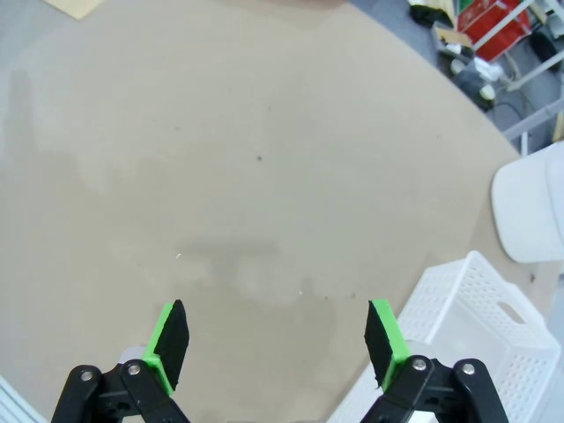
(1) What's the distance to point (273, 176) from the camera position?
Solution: From the lens, point (273, 176) is about 0.289m away.
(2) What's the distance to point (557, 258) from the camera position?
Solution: From the lens, point (557, 258) is about 0.268m away.
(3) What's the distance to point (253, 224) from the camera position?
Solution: From the lens, point (253, 224) is about 0.279m away.
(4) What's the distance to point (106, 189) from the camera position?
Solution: From the lens, point (106, 189) is about 0.257m away.
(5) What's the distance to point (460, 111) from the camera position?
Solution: From the lens, point (460, 111) is about 0.351m away.
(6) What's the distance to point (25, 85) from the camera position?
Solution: From the lens, point (25, 85) is about 0.250m away.
